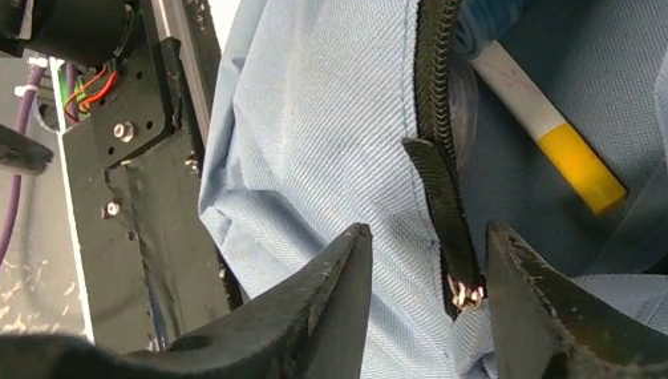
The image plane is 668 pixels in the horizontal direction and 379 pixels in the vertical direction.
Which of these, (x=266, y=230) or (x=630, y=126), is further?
(x=266, y=230)

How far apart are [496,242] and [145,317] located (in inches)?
12.79

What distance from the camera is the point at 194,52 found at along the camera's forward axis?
1.378ft

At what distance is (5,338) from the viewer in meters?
0.039

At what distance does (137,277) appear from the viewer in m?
0.409

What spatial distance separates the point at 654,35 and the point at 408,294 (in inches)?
4.40

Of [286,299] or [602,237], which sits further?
[602,237]

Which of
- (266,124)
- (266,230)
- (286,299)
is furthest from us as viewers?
(266,230)

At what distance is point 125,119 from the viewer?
430 mm

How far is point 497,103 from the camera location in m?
0.190

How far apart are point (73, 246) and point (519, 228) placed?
0.369 meters

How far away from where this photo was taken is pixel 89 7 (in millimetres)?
406

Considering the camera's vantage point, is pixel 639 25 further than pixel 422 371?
No

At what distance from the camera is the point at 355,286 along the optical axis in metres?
0.123

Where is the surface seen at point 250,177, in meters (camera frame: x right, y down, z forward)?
(-0.036, -0.006, 0.270)

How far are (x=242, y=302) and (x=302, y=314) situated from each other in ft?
0.950

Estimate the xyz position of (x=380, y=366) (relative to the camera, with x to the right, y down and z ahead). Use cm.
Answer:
(2.1, 7.5, 24.8)

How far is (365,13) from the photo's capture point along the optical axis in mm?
132

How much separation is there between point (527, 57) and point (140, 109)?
1.003 feet

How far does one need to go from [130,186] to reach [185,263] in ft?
0.251

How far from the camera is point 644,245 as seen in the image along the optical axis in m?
0.152

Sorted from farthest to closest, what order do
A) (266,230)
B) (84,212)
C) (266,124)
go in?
(84,212) → (266,230) → (266,124)

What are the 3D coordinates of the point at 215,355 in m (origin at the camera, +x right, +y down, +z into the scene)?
(-0.013, 0.019, 0.069)
